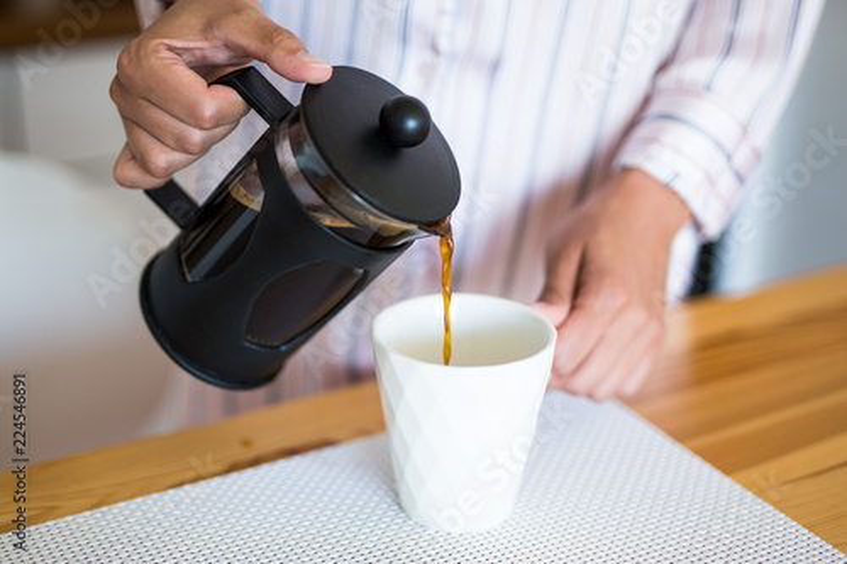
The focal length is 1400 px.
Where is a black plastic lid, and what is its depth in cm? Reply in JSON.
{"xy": [381, 146], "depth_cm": 64.6}
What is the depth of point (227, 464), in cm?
78.0
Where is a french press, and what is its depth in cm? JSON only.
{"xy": [297, 222], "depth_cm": 66.5}
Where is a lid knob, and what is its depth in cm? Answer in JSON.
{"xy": [405, 121], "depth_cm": 63.3}
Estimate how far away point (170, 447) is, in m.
0.796
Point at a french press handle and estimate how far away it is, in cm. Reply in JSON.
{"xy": [258, 104], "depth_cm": 67.9}
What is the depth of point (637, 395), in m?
0.861
